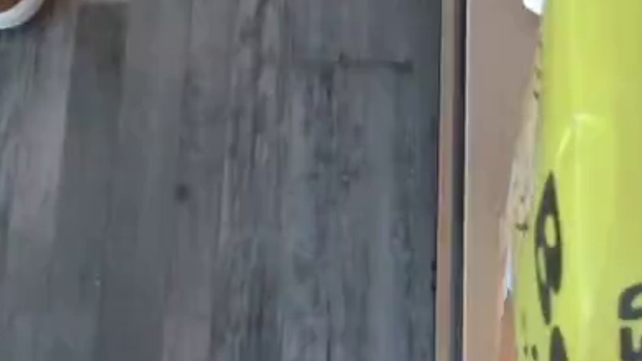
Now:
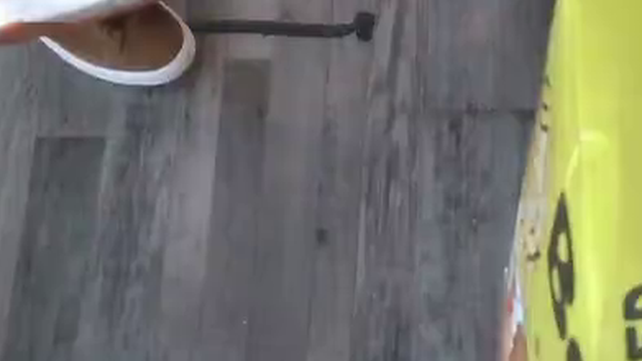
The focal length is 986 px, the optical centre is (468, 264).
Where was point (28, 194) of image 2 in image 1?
out of view
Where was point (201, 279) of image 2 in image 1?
[50, 237]
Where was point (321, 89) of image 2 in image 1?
[183, 36]
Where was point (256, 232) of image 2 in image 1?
[111, 187]
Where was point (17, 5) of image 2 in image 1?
out of view
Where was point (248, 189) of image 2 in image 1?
[103, 141]
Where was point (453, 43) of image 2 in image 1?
out of view
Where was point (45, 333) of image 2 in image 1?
out of view
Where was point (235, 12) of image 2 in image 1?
out of view
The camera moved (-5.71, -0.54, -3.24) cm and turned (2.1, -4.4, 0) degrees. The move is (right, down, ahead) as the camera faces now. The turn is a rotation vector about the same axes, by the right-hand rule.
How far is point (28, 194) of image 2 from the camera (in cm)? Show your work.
Match in image 1: out of view, so can't triangulate
Depth by eye ≈ 113.2 cm
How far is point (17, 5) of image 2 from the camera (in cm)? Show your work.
Match in image 1: out of view, so can't triangulate
Depth by eye ≈ 103.6 cm
